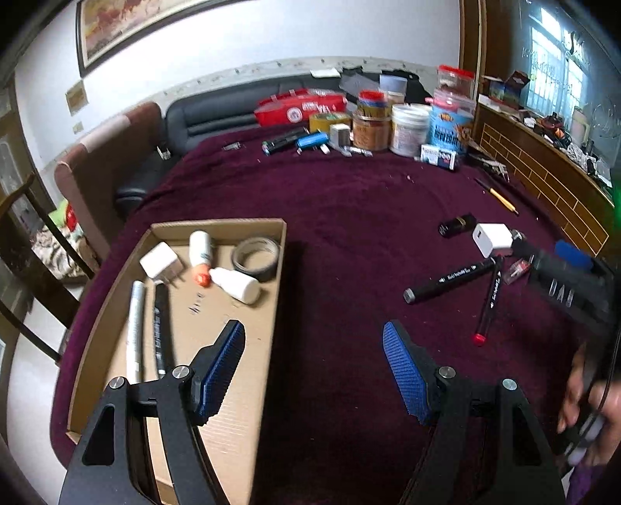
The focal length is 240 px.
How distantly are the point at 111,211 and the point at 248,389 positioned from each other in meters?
1.40

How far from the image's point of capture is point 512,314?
0.669 ft

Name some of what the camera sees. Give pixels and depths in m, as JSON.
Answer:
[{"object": "cardboard tray", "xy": [248, 388], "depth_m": 0.179}, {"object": "sofa", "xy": [217, 113], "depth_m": 1.191}, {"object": "white charger", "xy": [160, 259], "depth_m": 0.254}, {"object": "black pen", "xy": [161, 330], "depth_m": 0.199}, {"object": "tape roll", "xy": [255, 253], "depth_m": 0.281}, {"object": "white bottle", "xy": [236, 285], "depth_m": 0.222}]

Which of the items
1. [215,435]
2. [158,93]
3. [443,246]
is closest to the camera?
[215,435]

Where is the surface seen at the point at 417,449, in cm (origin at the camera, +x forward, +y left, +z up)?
(13.5, -8.6, -15.2)

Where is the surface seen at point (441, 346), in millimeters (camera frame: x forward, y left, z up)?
(195, -125, -80)

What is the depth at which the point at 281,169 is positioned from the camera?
0.43m

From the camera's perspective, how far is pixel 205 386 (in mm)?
67

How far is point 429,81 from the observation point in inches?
48.72

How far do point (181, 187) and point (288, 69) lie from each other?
4.652 ft

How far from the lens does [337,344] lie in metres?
0.21

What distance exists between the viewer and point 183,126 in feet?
3.98

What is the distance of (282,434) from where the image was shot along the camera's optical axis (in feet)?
0.51

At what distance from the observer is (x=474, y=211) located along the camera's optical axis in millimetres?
330

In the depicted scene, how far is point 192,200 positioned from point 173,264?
17.5 cm

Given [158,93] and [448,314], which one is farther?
[158,93]

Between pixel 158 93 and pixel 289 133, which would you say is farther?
pixel 158 93

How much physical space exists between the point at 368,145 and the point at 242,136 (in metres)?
0.35
